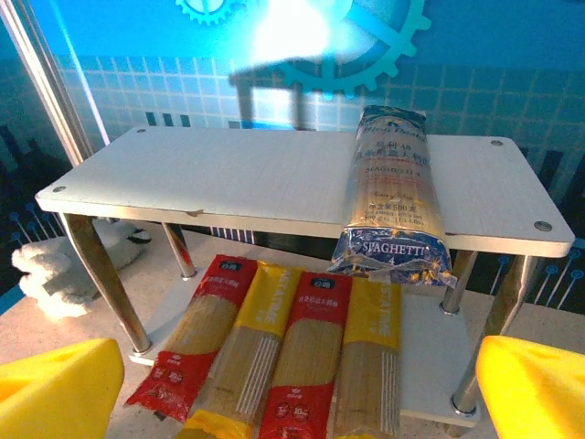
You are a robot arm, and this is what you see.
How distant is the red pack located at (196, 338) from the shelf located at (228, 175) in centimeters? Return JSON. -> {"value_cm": 26.7}
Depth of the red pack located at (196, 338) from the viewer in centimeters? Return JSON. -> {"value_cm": 51.7}
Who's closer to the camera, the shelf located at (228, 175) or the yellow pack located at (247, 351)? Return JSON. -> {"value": "shelf"}
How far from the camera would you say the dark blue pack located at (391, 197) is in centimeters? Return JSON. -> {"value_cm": 27.5}
